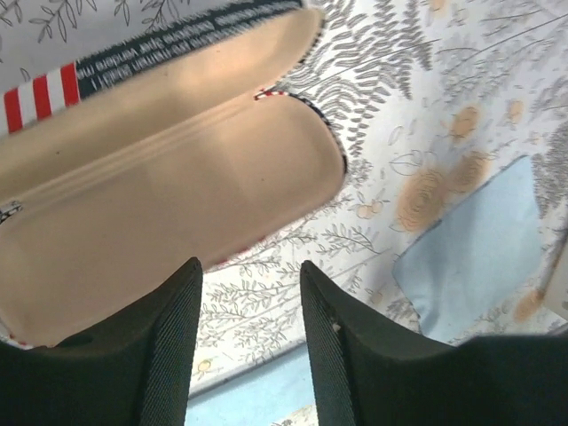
How far apart sideways are the gripper tips and the light blue cloth at pixel <473, 257>, and in what direction? I need it in inches.
right 6.9
Along the approach vector, what's the offset from the TCP to the light blue cloth at pixel <473, 257>? I need it in inches. Digits only.
3.5
